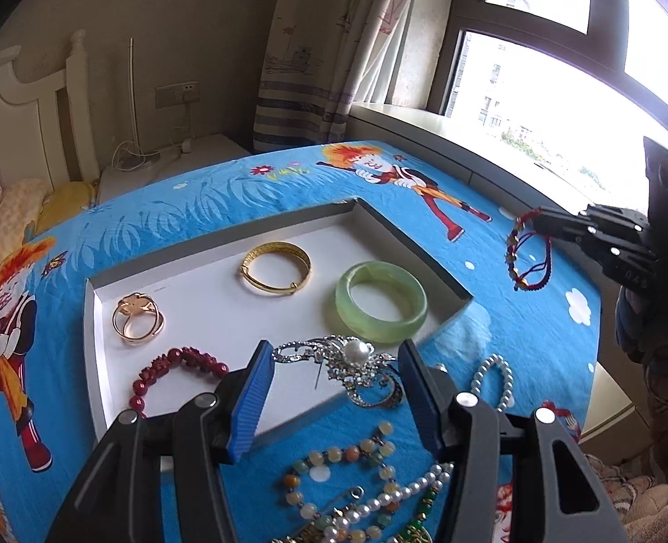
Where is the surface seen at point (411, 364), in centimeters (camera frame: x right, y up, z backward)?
(3.0, -3.6, -10.1)

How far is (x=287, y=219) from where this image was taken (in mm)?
275

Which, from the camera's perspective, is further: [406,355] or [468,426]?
[406,355]

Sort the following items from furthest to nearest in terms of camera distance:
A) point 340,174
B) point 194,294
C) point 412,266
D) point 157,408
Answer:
point 340,174 > point 412,266 > point 194,294 > point 157,408

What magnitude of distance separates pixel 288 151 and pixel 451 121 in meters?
0.648

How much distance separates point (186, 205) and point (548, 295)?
0.489 meters

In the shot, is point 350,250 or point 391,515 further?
point 350,250

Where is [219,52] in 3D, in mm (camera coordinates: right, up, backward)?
(-437, 836, -757)

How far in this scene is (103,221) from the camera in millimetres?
274

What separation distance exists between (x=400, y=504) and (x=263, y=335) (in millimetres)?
154

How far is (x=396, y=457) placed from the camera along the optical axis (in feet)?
0.489

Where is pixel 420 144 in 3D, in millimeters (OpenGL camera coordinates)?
(199, 294, -581)

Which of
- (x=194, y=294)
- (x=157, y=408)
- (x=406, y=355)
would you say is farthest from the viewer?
(x=194, y=294)

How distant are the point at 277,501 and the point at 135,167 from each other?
0.984 m

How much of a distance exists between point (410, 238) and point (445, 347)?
11.0cm

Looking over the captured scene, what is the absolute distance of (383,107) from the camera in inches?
28.43

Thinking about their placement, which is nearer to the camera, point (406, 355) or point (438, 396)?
point (438, 396)

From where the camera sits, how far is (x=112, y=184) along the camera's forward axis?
63.8 centimetres

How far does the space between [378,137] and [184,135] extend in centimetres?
76.6

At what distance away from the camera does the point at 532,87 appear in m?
0.784

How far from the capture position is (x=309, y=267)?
0.251m

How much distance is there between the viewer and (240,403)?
7.7 cm

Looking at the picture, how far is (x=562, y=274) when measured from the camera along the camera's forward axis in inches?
13.43
